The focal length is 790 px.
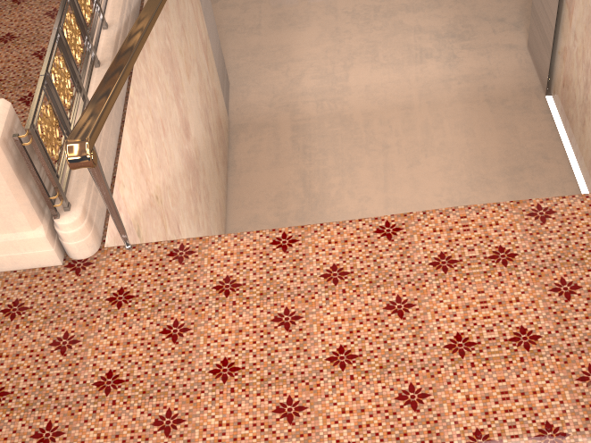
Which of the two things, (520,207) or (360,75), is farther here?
(360,75)

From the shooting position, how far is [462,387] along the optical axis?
3.50m

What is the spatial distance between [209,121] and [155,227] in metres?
3.16

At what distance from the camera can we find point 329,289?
4028 mm

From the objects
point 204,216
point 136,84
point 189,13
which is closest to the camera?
point 136,84

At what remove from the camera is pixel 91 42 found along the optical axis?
17.1ft

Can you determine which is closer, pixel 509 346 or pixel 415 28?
pixel 509 346

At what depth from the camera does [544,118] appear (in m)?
9.48

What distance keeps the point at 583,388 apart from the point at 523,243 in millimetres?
932

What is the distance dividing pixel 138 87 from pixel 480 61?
593 centimetres

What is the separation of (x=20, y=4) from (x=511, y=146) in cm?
539

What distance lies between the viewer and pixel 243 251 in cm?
431

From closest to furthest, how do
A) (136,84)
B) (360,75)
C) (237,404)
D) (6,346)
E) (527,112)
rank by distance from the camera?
1. (237,404)
2. (6,346)
3. (136,84)
4. (527,112)
5. (360,75)

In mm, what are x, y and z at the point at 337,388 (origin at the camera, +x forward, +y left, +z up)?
(3585, -195, -769)

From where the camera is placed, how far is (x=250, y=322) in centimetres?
394

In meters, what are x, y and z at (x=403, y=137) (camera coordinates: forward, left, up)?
(9.57, -1.29, 0.99)

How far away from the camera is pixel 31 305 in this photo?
4226 millimetres

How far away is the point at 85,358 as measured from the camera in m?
3.91

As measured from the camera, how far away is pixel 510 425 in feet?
10.9

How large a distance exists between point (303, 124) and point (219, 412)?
6745mm

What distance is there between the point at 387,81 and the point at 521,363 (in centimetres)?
726

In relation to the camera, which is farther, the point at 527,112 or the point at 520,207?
the point at 527,112

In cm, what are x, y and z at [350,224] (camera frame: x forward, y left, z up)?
(435, -30, -2)
